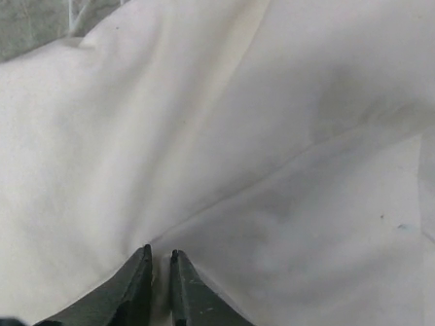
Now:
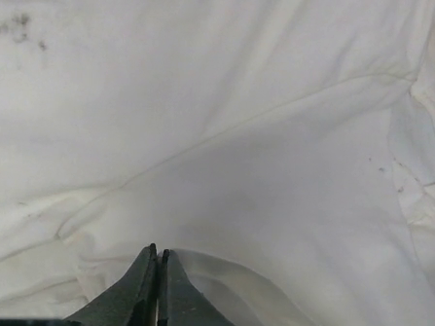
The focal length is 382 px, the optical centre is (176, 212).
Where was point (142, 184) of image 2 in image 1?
out of view
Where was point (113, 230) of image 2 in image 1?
out of view
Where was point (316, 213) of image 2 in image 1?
out of view
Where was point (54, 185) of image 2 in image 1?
out of view
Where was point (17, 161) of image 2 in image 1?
out of view
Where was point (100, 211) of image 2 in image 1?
out of view
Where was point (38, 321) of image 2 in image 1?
on the gripper
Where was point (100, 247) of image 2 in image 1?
out of view
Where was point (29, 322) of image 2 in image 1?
on the gripper
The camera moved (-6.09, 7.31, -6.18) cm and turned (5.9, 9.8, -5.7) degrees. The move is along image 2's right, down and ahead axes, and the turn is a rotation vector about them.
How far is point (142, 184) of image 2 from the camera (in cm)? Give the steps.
In image 1: out of view, so can't triangulate
Depth ≈ 20.6 cm
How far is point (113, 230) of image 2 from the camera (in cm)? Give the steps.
In image 1: out of view, so can't triangulate
Depth ≈ 20.0 cm
